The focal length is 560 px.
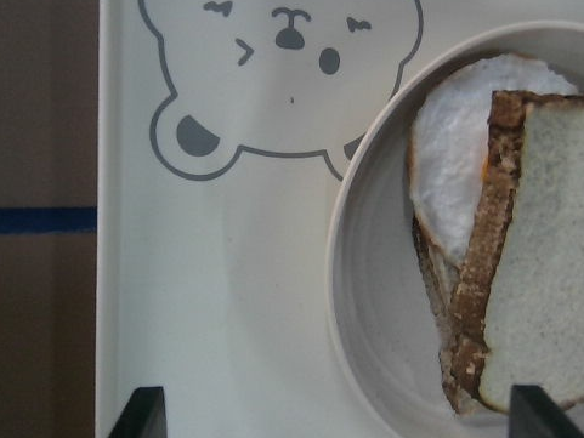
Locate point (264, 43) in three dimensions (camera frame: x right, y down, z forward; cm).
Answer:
(-1.1, -6.9, 21.7)

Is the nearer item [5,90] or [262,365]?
[5,90]

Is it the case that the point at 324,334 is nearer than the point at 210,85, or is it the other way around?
the point at 210,85

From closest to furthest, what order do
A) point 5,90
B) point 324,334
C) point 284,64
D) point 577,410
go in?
1. point 5,90
2. point 284,64
3. point 324,334
4. point 577,410

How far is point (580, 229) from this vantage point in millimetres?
218

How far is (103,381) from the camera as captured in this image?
218 mm

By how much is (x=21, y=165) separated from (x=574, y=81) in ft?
0.74

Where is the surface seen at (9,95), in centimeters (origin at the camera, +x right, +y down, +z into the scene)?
(-10.1, -4.4, 19.8)

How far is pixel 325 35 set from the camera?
0.22 meters

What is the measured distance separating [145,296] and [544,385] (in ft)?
0.55

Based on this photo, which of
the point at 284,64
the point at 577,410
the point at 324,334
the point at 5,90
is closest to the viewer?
the point at 5,90

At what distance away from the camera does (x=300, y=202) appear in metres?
0.23

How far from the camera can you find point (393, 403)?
25.9 centimetres

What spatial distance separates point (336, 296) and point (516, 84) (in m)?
0.11

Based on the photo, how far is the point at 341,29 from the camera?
224 mm

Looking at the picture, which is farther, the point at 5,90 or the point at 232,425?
the point at 232,425

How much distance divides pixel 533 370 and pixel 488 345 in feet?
0.10

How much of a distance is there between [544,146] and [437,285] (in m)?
0.07

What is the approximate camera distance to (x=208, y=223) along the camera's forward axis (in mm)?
224

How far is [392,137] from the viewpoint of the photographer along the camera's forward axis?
0.23 metres

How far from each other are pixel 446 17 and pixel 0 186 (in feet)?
0.62

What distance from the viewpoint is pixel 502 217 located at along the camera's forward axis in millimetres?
205

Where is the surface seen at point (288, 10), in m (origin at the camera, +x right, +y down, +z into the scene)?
(-0.001, -0.082, 0.217)
